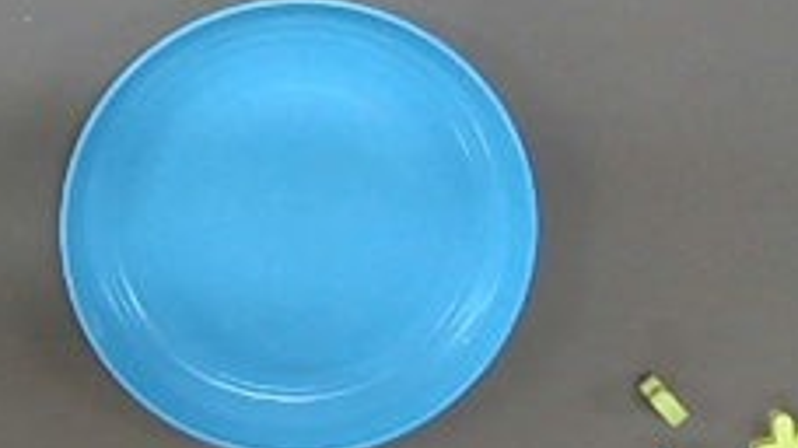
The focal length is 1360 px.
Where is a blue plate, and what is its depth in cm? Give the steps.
Pixel: (299, 197)
Opposite edges: (133, 392), (463, 63)
Span in pixels = sqrt((463 - 133)^2 + (392 - 63)^2) = 466 px
Physical span: about 19.5 cm
Distance from the camera = focal length * physical span / span in pixels = 1360 * 19.5 / 466 = 56.9 cm
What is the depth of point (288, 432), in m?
0.582
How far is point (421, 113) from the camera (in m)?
0.574
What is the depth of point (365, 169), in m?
0.580
